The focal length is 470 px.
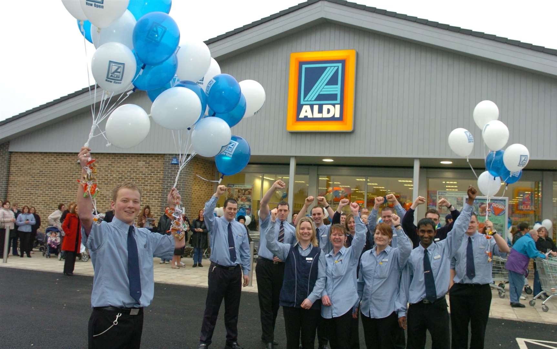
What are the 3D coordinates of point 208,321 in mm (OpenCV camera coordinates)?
(-910, 1910, 6090)

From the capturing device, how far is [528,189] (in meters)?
14.6

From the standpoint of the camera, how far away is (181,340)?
21.6 feet

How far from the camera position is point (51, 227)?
610 inches

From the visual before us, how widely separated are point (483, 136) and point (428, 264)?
4.10 m

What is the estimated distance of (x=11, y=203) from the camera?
1778cm

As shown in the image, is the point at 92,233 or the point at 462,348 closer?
the point at 92,233

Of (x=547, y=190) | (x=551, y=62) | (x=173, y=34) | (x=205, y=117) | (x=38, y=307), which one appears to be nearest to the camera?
(x=173, y=34)

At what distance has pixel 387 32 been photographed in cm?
1373

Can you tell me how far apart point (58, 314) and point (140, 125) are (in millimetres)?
4714

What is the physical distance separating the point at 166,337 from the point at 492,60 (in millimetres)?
11166

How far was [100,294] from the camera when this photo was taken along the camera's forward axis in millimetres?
3451

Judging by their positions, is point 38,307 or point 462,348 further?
point 38,307

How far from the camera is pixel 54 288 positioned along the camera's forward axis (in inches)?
391

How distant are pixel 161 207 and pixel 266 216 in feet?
35.1

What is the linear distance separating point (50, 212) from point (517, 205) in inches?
637

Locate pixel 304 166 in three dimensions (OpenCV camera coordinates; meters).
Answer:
(0.97, -0.29, 17.05)

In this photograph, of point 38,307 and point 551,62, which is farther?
point 551,62

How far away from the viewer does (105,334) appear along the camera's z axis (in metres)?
3.39

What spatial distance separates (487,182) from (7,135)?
16.8m

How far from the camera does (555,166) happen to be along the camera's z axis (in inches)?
541

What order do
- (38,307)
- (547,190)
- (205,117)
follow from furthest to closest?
1. (547,190)
2. (38,307)
3. (205,117)

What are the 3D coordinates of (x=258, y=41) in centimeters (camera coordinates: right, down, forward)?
(-63, -428, 1499)
